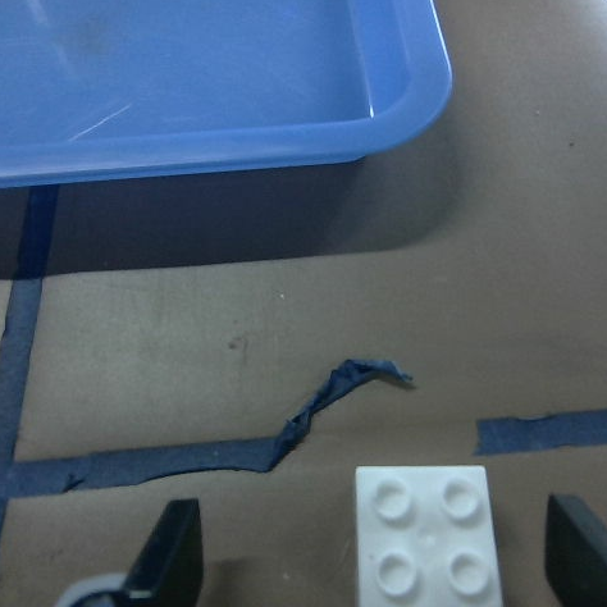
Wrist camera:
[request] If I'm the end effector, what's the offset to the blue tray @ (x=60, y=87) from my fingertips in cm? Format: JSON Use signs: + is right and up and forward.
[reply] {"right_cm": -11.9, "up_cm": 13.6, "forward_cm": 8.9}
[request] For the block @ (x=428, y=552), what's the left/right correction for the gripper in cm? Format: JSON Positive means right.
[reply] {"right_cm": 1.1}
